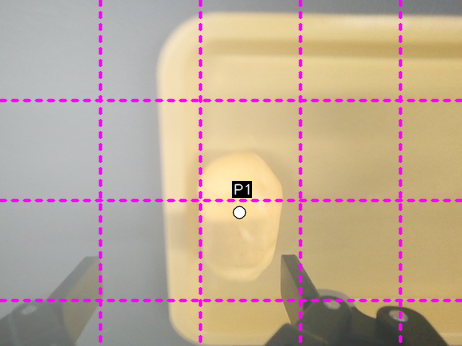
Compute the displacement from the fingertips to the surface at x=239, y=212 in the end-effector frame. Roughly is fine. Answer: right: 1 in; up: 1 in; forward: 2 in
